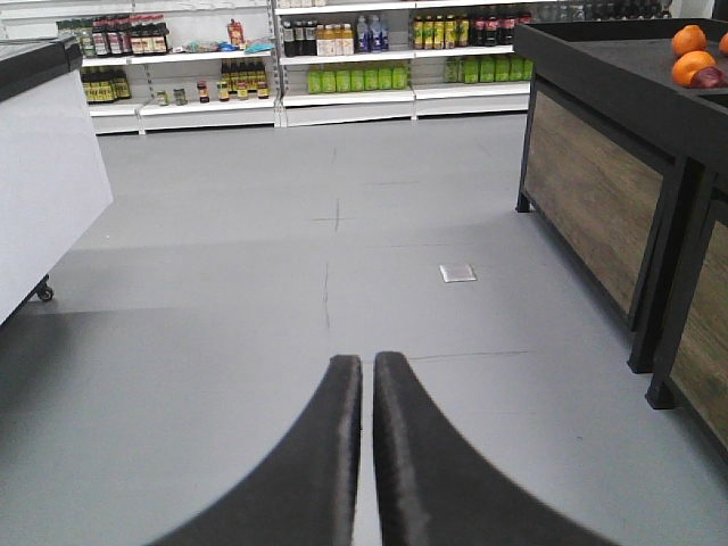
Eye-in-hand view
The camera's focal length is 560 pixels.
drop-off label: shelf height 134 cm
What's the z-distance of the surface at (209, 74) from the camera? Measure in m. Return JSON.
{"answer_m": 4.09}
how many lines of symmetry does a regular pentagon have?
a regular pentagon has five lines of symmetry.
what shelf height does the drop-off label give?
the label gives a shelf height of 134 cm.
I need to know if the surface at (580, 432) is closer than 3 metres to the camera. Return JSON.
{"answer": true}
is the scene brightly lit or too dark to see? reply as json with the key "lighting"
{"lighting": "brightly lit"}
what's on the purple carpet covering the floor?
there's no purple carpet, the floor is grey tiles
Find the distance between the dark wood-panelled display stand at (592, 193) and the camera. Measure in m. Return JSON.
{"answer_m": 1.74}
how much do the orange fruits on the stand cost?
can't tell from the photo
